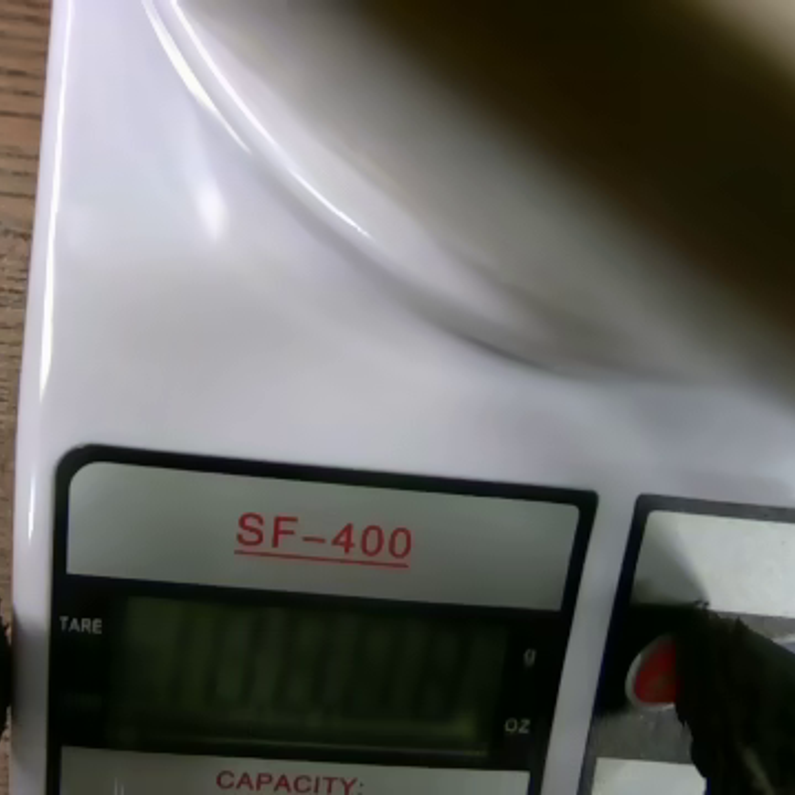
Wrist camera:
Compute the real length of the grey display.
A. 3 centimetres
B. 5 centimetres
B
depth of the grey display
A. 4 centimetres
B. 19 centimetres
C. 9 centimetres
C
What's the 3D distance the grey display at pixel (x=292, y=663) to the scale at pixel (x=312, y=330)?
A. 3 centimetres
B. 4 centimetres
C. 2 centimetres
D. 6 centimetres
B
